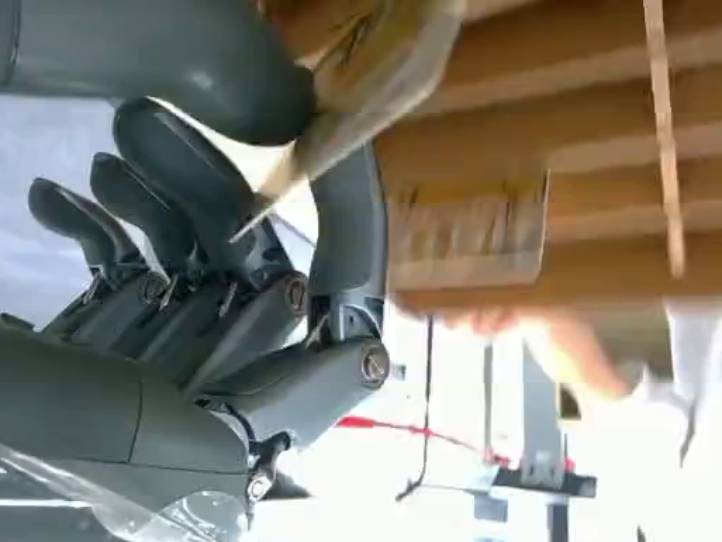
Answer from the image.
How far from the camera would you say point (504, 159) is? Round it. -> about 0.17 meters
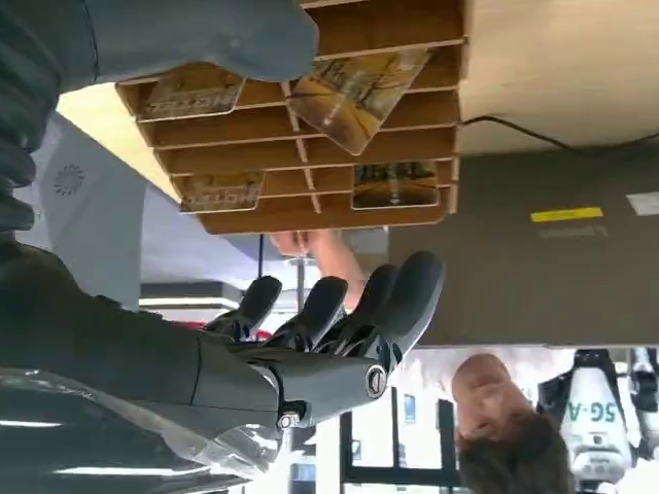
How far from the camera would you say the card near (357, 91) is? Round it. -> about 0.26 meters
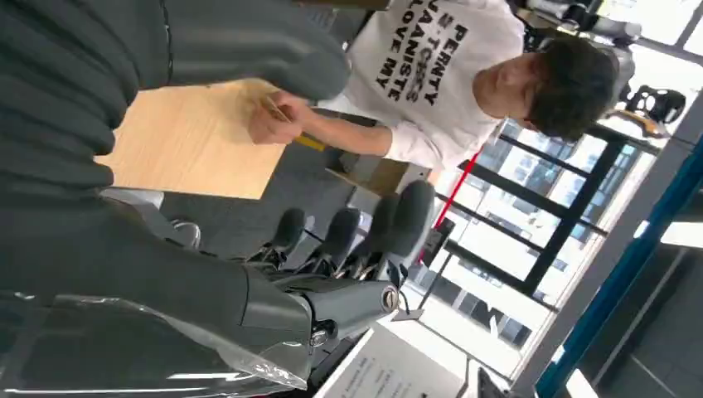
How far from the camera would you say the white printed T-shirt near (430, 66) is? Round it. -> about 1.00 meters
